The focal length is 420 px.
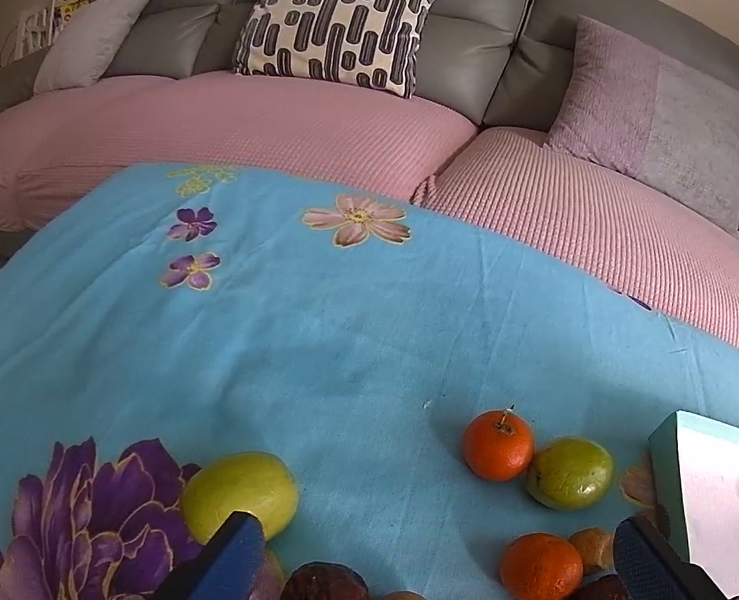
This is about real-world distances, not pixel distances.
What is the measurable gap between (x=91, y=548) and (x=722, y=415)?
409 mm

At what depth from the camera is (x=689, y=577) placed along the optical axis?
53 millimetres

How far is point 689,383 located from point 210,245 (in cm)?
37.7

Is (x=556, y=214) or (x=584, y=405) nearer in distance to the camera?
(x=584, y=405)

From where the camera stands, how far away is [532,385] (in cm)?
23.4

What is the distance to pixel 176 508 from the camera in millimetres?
154

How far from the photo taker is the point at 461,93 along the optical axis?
31.97 inches

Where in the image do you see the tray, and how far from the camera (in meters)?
(667, 450), 0.179 meters

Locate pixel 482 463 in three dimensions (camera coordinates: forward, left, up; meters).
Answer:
(0.177, -0.051, -0.074)

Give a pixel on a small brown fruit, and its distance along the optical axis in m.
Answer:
(593, 546), 0.140 m

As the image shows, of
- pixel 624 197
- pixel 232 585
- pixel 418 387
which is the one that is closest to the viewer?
pixel 232 585

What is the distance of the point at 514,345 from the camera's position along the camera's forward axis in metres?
0.256

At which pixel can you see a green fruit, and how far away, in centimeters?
(240, 496), 13.8 centimeters

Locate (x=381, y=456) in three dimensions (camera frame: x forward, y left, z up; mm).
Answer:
(189, -5, -73)

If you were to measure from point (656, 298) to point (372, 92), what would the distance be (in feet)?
1.912

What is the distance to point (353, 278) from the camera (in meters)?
0.285

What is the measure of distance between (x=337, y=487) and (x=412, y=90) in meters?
0.743

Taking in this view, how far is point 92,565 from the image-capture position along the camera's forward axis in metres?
0.125

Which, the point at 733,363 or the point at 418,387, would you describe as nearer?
the point at 418,387

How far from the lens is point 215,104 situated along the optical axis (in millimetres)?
588
